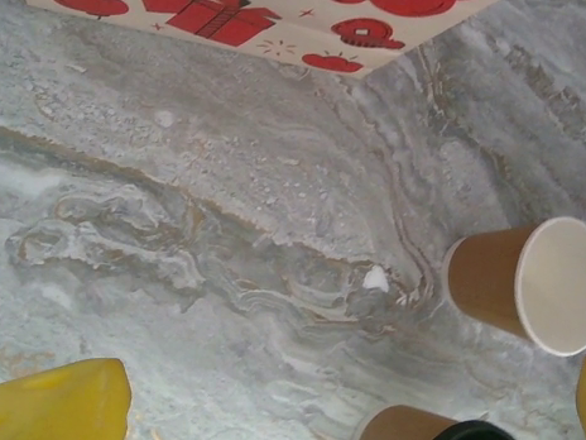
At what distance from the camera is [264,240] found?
327 mm

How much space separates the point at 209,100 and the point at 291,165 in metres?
0.067

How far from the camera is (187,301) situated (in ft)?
1.013

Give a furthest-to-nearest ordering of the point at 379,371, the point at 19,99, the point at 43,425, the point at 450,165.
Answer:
1. the point at 450,165
2. the point at 379,371
3. the point at 19,99
4. the point at 43,425

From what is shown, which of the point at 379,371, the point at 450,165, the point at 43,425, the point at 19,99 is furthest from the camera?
the point at 450,165

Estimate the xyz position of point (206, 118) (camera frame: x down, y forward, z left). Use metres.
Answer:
(-0.064, 0.315, 0.054)

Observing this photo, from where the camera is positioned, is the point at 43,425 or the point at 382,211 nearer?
the point at 43,425

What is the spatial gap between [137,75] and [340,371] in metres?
0.232

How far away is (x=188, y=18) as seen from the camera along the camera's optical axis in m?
0.275

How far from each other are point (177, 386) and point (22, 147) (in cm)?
16.0

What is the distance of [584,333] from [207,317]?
245 mm

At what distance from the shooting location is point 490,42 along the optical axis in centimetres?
40.3

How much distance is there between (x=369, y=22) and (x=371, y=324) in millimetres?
205

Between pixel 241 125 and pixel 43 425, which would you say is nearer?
pixel 43 425

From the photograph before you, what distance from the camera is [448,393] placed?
1.238ft

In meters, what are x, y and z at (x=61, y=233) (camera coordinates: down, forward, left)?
(0.007, 0.285, 0.126)

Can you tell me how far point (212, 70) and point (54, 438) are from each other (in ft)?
0.892

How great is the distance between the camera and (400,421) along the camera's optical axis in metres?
0.323

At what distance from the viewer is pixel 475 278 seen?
0.330m

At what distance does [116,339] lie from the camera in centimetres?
29.4

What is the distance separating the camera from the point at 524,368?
407mm

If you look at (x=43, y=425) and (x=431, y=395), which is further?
(x=431, y=395)

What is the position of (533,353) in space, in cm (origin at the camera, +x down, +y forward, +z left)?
(11.5, 41.1, -20.7)
